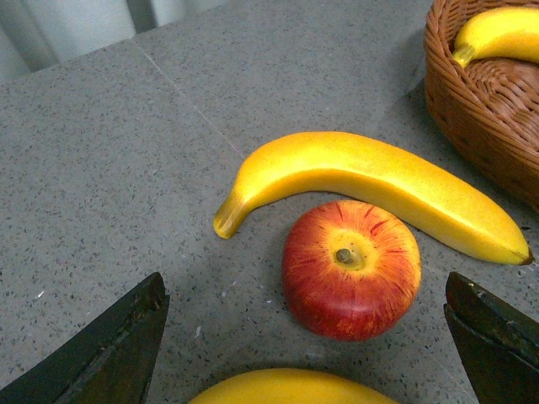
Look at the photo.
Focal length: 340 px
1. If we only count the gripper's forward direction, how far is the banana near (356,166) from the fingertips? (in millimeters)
122 millimeters
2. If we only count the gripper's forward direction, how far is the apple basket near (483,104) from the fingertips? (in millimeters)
134 millimeters
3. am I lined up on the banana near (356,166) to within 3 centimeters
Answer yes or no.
no
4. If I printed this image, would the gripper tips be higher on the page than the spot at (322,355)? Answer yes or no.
yes
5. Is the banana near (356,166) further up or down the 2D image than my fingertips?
up
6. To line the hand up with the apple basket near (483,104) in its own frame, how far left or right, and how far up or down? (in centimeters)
right: 12.5 centimeters, up: 2.1 centimeters
